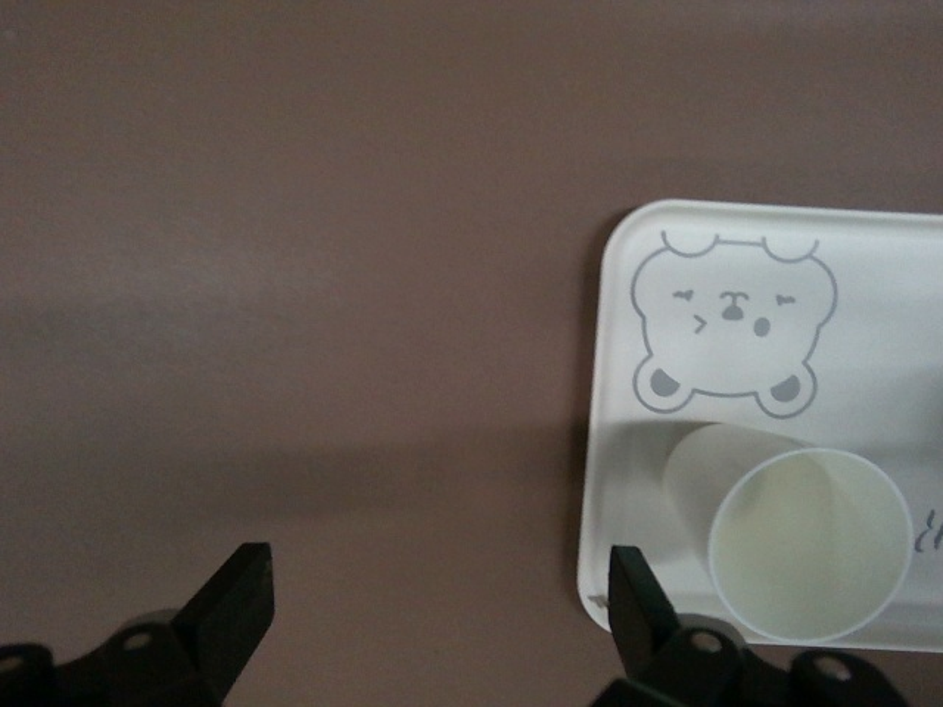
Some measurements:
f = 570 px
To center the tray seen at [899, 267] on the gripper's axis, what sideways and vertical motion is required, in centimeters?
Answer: 22.1 right; 9.8 up
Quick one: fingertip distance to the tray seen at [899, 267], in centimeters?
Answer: 27.4
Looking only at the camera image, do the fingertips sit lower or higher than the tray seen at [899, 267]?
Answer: lower
